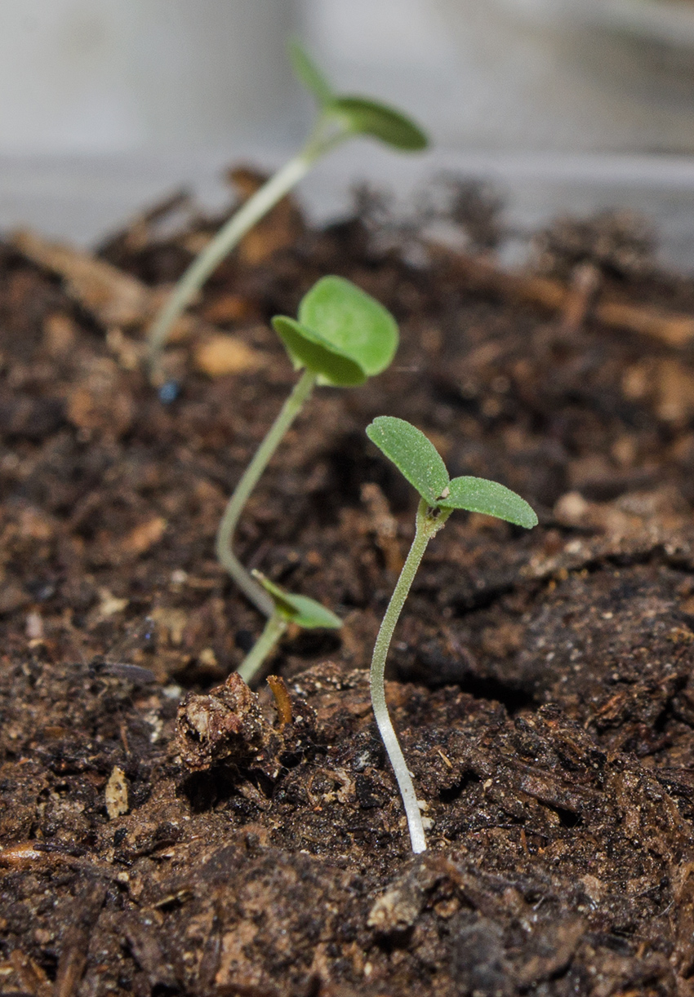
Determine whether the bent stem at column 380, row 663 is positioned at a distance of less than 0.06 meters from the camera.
Nope.
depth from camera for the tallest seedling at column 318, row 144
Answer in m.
~0.19 meters.
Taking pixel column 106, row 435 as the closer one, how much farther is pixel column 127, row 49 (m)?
~0.07 meters.
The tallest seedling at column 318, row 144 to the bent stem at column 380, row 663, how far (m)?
~0.10 meters.
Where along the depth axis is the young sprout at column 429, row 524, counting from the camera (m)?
~0.11 meters.
